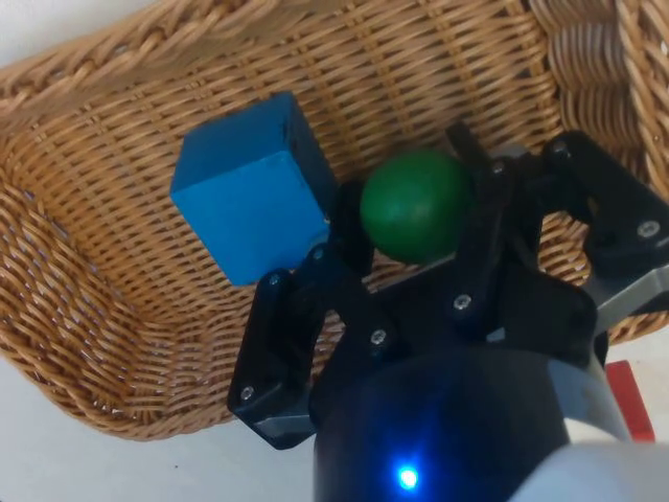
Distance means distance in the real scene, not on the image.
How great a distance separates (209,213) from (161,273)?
0.420 ft

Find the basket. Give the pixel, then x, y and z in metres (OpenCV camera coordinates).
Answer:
[105, 63], at (-0.079, -0.067, 0.217)

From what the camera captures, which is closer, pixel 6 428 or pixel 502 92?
pixel 502 92

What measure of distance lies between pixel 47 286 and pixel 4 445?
230mm

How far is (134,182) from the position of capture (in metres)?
0.302

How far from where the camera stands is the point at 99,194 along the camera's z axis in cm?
30.6

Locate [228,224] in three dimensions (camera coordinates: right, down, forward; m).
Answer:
(-0.038, -0.013, 0.223)

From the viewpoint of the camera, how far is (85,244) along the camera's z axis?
0.325 meters

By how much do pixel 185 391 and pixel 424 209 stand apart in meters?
0.190

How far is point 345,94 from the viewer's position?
26.5cm

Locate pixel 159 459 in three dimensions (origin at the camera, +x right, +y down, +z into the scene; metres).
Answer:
(-0.132, 0.147, 0.478)

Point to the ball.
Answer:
(415, 204)

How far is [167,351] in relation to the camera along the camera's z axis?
13.85 inches

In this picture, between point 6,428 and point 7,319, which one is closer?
point 7,319

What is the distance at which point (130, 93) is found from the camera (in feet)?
0.891

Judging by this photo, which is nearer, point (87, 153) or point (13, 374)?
point (87, 153)

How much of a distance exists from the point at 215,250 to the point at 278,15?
86 mm

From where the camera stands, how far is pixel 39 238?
1.020 feet

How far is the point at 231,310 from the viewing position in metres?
0.347
